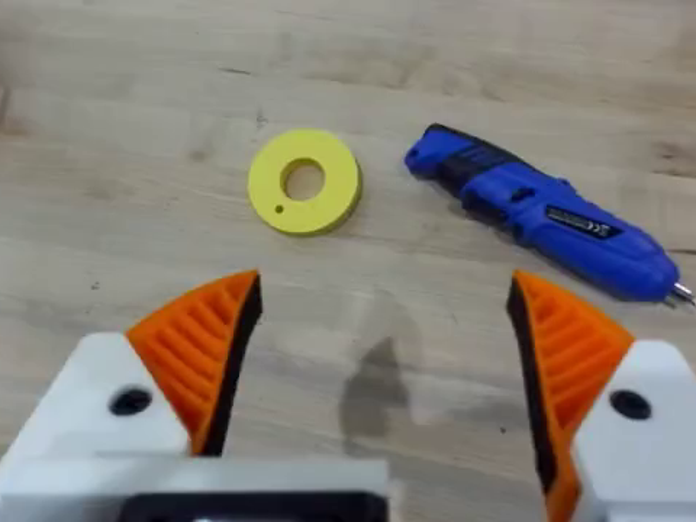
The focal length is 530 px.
depth reading for the point at (612, 280): 356 mm
estimated 3D distance, the point at (358, 324) to the blue screwdriver at (544, 218): 156 mm
Euclidean distance the point at (579, 193) to the point at (15, 274): 468 mm
the point at (282, 77) distance from the point at (97, 42): 187 mm
depth to the blue screwdriver at (544, 218): 363 mm
the point at (67, 96) distance from the point at (612, 280): 490 mm
measured depth of the point at (358, 324): 406 mm
